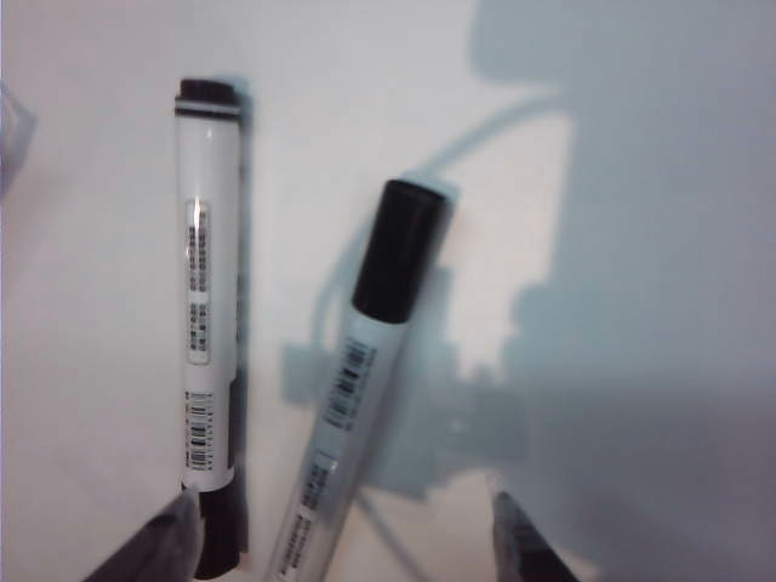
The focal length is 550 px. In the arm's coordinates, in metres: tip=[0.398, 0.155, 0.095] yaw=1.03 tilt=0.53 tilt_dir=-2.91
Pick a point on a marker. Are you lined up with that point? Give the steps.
Marker: pixel (410, 209)
Spot straight below the gripper: (436, 403)
Error right in the image ≈ -0.002 m
Error up in the image ≈ 0.049 m
Image right, in the arm's axes = (cos(yaw), sin(yaw)) = (cos(1.03), sin(1.03)) = (0.515, 0.857)
Image up, in the arm's axes = (-sin(yaw), cos(yaw)) = (-0.857, 0.515)
Move = error right × image right + error up × image up = -0.002 × (0.515, 0.857) + 0.049 × (-0.857, 0.515) = (-0.043, 0.024) m
New position = tip + move = (0.398, 0.155) + (-0.043, 0.024) = (0.355, 0.179) m
Distance to move = √((-0.043)² + 0.024²) = 0.049 m
Lined up (within 0.02 m)? 0.049 ≥ 0.02, so no
